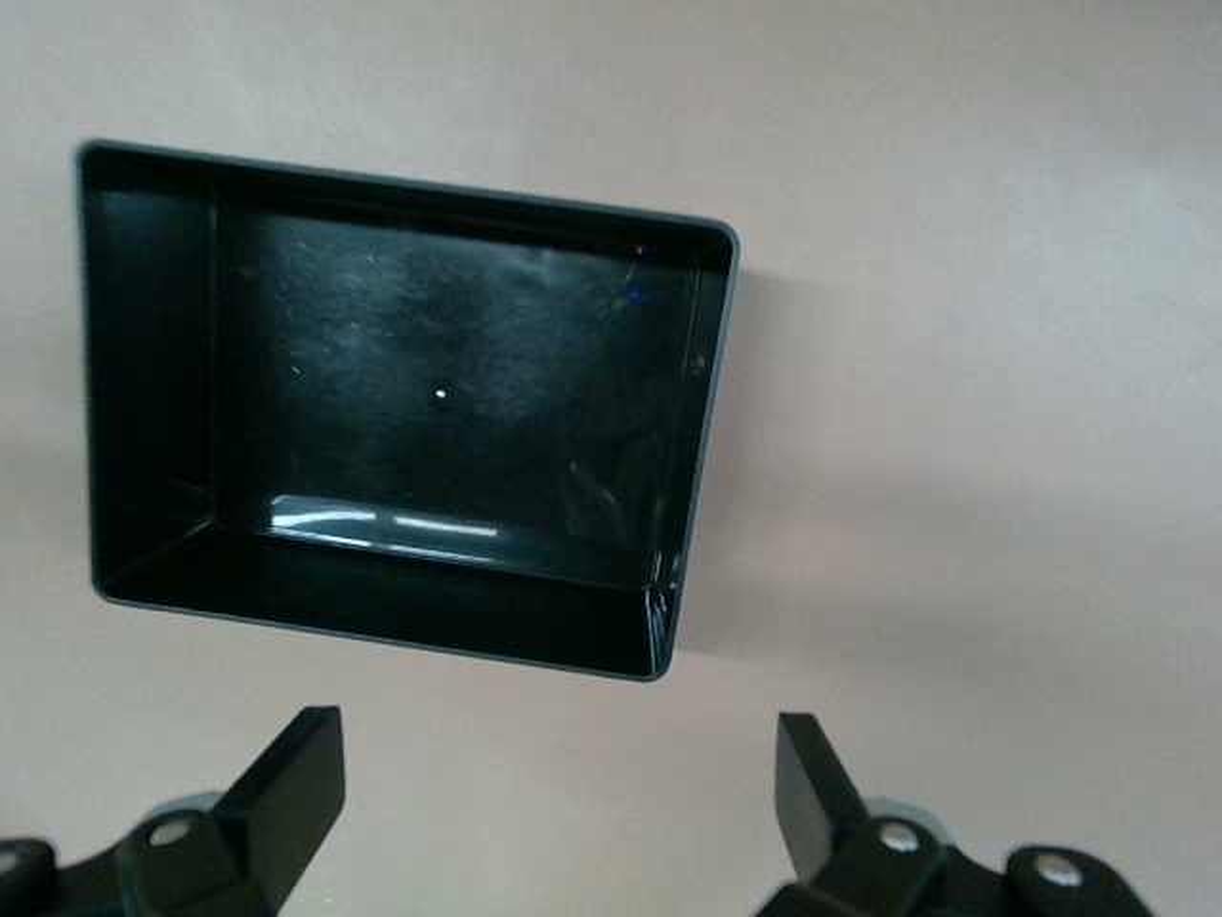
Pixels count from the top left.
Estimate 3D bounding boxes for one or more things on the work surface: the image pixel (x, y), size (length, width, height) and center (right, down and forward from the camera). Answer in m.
- black plastic bin: [463, 421]; [0.329, 0.244, 0.089]; [-0.111, -0.027, 0.429] m

